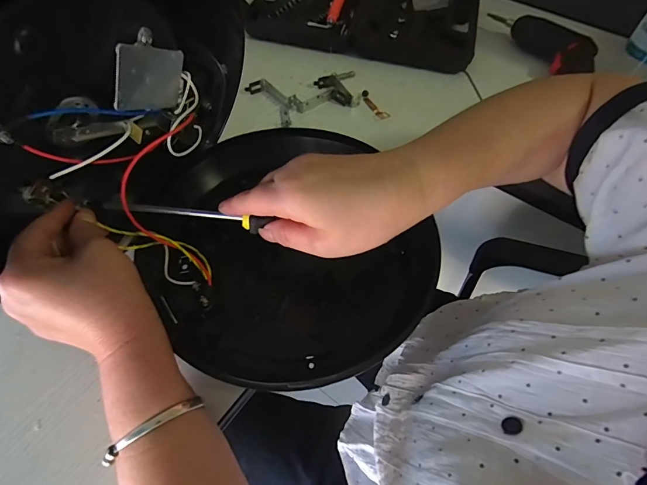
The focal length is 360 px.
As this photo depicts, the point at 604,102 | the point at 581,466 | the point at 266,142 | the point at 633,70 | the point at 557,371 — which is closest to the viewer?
the point at 581,466

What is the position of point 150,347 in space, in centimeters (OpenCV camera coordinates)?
(-11.0, 6.7, 23.1)

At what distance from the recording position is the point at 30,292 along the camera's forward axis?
0.21 metres

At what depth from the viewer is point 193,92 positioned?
0.971ft

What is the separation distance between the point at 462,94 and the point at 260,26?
1.022 feet

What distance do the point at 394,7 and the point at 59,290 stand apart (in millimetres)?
611

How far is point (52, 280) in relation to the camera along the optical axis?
0.21 m

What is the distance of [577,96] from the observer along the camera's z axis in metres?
0.28

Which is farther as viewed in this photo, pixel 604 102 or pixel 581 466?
pixel 604 102

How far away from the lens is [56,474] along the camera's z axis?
25.5 centimetres

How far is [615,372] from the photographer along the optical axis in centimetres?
18.4

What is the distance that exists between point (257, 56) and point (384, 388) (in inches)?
18.23

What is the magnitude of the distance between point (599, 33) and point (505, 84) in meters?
0.20

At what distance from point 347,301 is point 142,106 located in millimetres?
224

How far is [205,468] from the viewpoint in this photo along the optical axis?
0.22 m

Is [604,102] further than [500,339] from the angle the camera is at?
Yes

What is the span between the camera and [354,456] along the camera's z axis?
435mm

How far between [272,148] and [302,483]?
405mm

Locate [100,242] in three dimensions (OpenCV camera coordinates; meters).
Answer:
(-0.148, 0.000, 0.240)

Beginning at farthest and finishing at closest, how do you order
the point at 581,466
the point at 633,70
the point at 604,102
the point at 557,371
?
the point at 633,70
the point at 604,102
the point at 557,371
the point at 581,466

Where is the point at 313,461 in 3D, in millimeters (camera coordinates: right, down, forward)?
(-13, 277, 460)

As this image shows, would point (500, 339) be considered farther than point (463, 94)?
No

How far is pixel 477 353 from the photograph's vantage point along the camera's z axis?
25.7 centimetres
